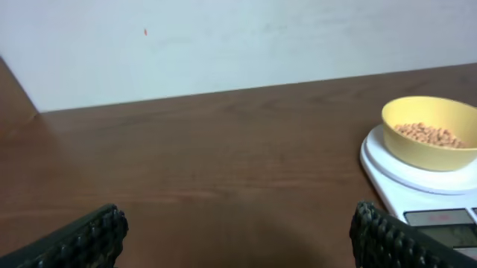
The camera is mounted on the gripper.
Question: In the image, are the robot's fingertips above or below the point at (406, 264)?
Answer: Above.

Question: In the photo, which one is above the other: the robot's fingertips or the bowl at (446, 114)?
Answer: The bowl at (446, 114).

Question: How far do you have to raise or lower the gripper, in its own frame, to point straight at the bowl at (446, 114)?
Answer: 46 millimetres down.

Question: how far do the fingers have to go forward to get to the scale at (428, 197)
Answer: 143 millimetres.

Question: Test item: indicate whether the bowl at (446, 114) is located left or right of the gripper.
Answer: Right.

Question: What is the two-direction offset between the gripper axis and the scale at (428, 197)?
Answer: 214 millimetres right, 112 millimetres down.

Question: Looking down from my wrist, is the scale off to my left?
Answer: No.

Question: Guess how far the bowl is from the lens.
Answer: 326 millimetres.

